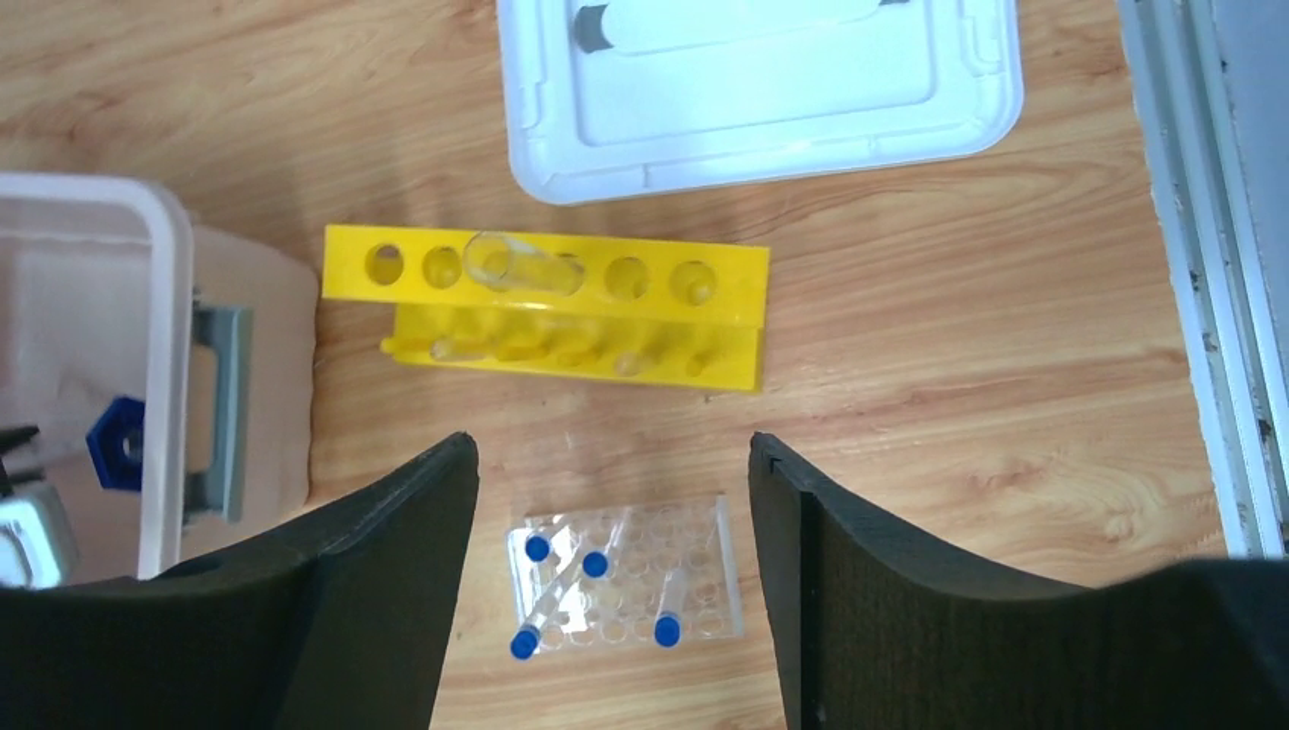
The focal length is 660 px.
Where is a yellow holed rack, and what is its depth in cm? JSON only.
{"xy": [628, 311], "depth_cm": 31.7}
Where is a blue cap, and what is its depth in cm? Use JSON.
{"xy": [669, 624], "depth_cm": 32.8}
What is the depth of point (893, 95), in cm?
37.9
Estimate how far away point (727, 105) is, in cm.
39.4
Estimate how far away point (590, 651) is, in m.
0.419
